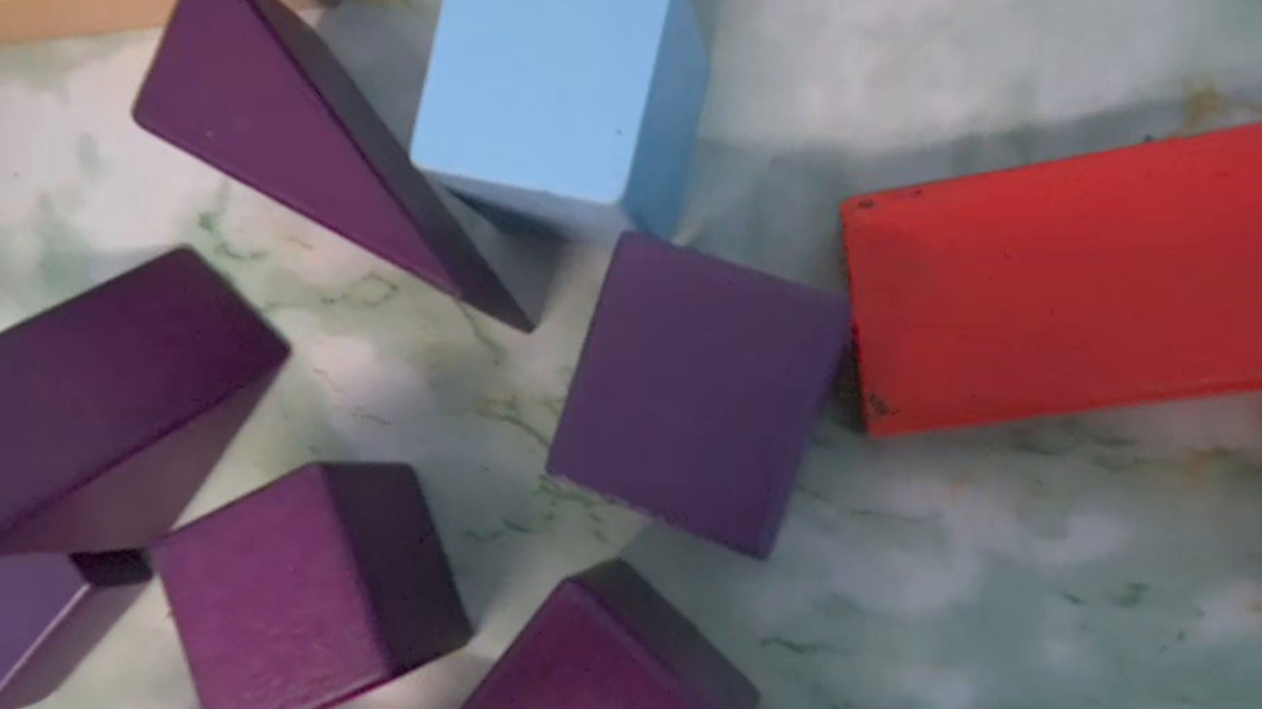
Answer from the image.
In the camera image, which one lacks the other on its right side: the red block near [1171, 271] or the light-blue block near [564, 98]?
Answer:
The red block
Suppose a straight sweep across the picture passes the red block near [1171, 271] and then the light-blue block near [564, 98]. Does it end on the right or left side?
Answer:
Left
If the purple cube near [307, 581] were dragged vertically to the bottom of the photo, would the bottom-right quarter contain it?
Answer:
No
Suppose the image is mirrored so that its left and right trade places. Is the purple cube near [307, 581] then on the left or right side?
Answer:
Right
